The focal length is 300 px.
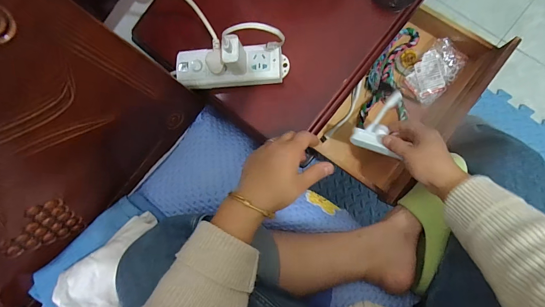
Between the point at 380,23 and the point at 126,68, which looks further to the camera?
the point at 380,23

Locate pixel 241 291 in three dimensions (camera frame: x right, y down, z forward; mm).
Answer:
(-32, 145, 318)

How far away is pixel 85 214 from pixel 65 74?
11.18 inches

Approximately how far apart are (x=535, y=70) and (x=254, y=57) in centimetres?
86.3

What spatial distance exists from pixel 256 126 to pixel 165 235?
23.8 cm

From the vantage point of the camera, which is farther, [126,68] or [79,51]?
[126,68]

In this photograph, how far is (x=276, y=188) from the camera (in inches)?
13.40

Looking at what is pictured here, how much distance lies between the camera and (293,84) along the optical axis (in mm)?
537

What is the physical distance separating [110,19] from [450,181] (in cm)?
56.7

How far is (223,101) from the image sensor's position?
20.63 inches

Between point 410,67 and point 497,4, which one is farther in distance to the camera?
point 497,4

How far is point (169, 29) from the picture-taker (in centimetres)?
53.2

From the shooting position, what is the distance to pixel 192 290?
29.2 cm

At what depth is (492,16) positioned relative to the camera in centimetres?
90.5

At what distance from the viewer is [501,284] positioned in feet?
0.996

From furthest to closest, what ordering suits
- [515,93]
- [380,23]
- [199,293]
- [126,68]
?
1. [515,93]
2. [380,23]
3. [126,68]
4. [199,293]

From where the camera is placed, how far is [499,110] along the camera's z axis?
865 millimetres

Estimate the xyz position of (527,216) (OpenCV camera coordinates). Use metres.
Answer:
(0.262, 0.064, 0.312)

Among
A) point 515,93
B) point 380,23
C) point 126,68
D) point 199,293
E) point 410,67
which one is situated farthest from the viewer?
point 515,93

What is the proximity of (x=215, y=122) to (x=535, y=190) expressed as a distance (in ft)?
1.601

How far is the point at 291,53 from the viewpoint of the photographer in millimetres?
533

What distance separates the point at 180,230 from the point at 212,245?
95mm

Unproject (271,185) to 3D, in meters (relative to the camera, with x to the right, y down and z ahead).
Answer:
(-0.001, 0.036, 0.340)
